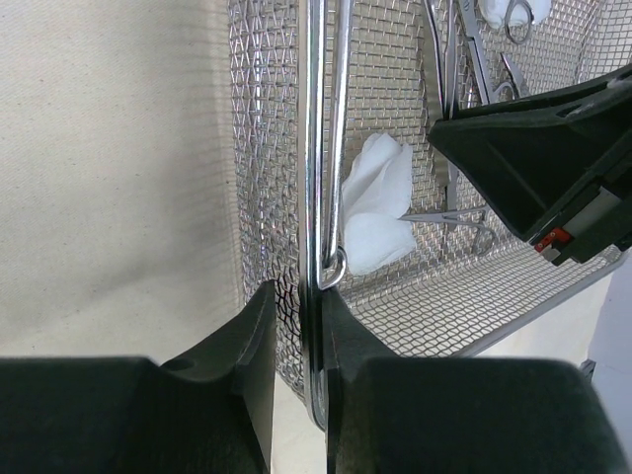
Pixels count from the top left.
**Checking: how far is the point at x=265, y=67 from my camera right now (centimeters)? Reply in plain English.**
The point at x=265, y=67 sits about 13.4 cm away.

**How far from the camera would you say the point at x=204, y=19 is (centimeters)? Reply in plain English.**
Looks like 14.3 cm.

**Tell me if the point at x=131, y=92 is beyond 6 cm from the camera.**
yes

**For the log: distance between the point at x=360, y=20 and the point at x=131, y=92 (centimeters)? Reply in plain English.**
Around 11.1 cm, point to point.

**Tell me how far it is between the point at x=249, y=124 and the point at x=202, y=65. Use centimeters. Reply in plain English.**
Around 2.8 cm, point to point.

